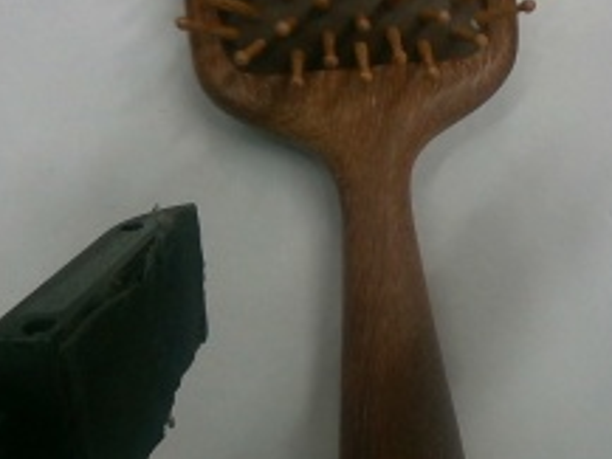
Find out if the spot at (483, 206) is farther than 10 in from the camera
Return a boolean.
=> false
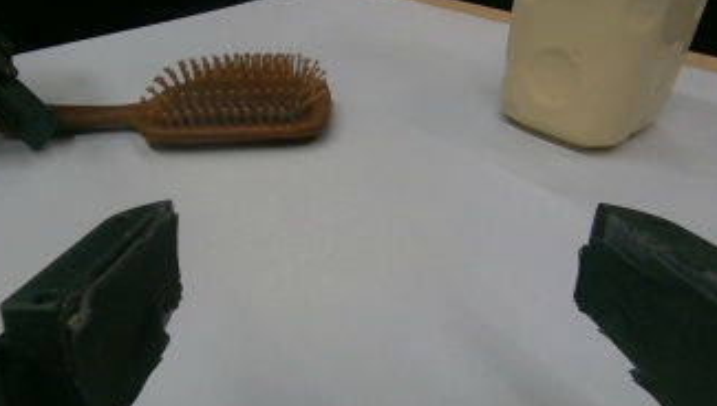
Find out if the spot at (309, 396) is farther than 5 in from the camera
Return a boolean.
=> true
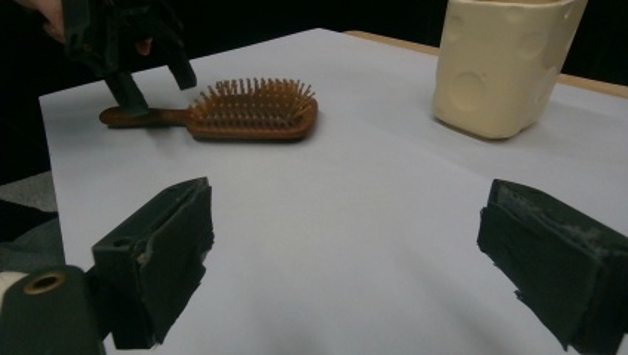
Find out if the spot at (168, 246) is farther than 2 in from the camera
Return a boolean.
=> true
